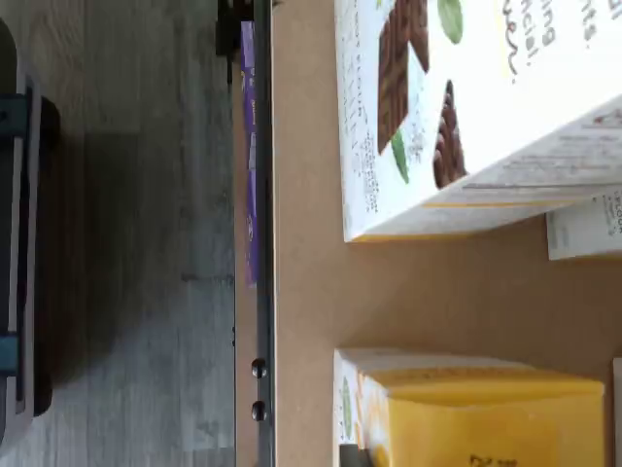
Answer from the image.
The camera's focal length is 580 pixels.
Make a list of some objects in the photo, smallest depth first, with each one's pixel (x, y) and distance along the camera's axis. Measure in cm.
yellow and white box: [456, 116]; 12.6 cm
yellow and white box: [592, 228]; 23.2 cm
purple box: [247, 27]; 72.3 cm

